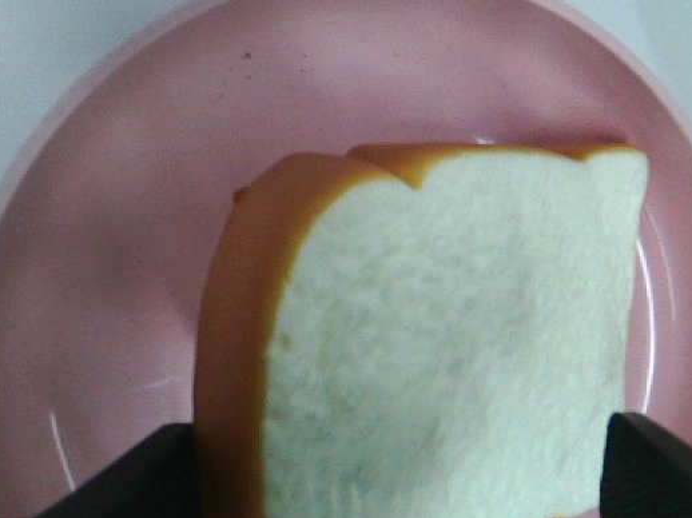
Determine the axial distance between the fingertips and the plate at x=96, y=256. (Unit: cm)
5.0 cm
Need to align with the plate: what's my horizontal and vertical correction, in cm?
Left by 7.1 cm, up by 2.4 cm
